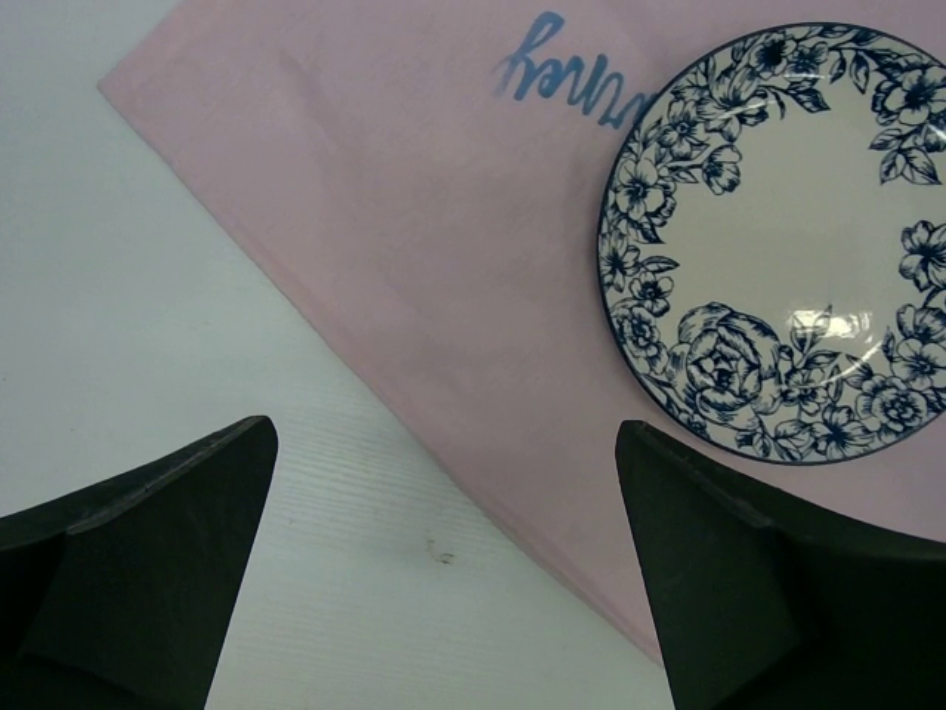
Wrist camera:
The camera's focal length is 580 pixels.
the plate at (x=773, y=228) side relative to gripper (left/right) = right
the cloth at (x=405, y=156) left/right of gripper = left
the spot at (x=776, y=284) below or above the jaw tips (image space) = above
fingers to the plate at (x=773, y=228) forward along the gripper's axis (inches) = 6.4
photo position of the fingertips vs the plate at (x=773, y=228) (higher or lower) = lower
